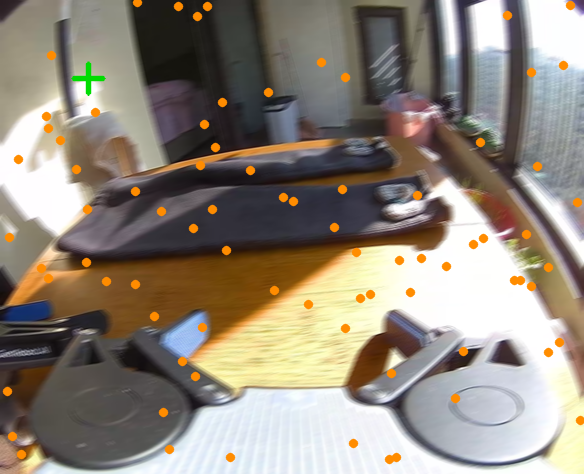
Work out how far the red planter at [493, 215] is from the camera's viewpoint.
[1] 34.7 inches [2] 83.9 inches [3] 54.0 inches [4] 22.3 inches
1
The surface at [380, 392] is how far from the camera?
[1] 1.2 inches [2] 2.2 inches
2
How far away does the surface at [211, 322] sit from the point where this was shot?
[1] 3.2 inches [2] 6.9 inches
2
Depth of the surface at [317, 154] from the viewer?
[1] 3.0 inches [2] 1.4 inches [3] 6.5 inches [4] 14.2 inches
4
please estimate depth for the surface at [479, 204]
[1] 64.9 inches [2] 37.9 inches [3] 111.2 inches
2
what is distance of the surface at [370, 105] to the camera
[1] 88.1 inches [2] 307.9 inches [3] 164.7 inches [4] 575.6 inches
1
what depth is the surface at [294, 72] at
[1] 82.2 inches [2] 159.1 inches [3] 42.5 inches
1
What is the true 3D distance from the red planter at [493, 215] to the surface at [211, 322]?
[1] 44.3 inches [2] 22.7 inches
1
